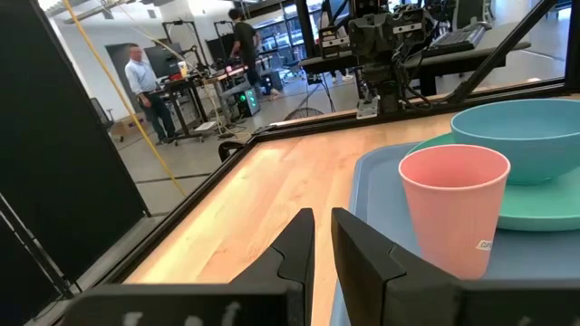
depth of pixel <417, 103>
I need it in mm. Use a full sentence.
The distance from the camera to pixel <417, 103> is 712 millimetres.
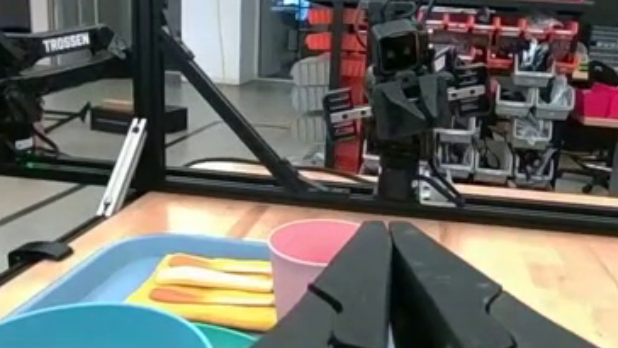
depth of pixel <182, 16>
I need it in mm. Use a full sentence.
The distance from the camera to pixel <182, 16> is 5270 millimetres.
